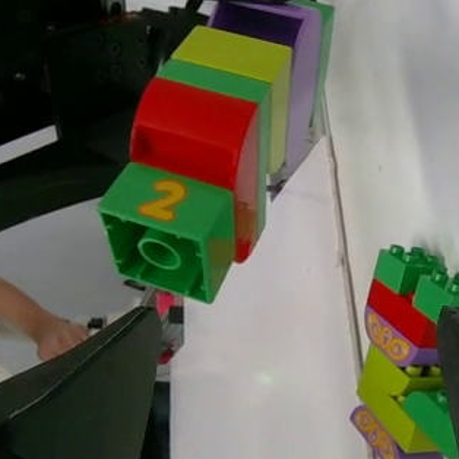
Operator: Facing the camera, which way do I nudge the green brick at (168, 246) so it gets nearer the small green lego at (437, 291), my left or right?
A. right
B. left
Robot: B.
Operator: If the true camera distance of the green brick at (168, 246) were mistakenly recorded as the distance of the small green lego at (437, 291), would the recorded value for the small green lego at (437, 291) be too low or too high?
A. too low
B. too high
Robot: A.
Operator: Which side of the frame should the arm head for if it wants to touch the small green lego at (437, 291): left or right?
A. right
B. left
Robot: A.
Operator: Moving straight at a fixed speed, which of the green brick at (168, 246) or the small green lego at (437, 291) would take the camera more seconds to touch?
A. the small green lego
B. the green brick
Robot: A.
